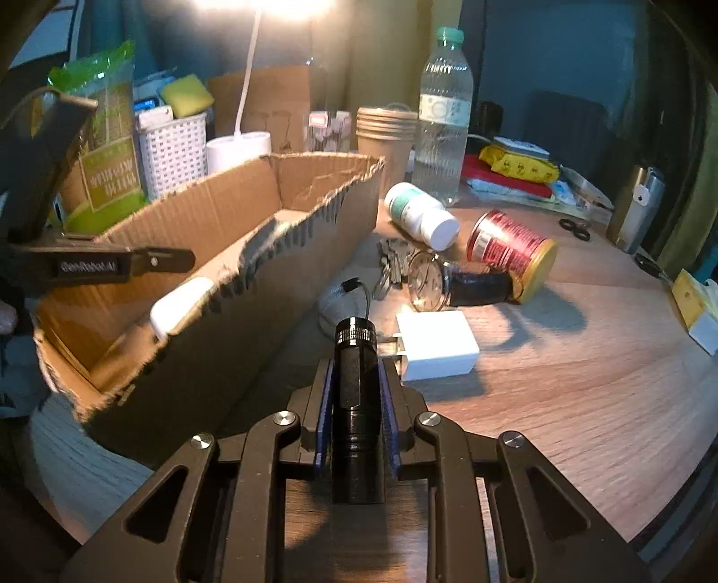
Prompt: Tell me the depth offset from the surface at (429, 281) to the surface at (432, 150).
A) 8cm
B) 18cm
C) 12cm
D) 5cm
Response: C) 12cm

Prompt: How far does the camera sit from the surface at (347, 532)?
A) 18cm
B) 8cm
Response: B) 8cm

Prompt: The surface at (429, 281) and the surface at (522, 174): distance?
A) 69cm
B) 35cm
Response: B) 35cm

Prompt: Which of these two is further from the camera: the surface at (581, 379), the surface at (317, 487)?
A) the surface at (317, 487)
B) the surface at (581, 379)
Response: B) the surface at (581, 379)

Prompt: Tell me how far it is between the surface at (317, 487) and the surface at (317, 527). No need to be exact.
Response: 2cm.

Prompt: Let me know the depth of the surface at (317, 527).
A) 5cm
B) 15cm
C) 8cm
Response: C) 8cm

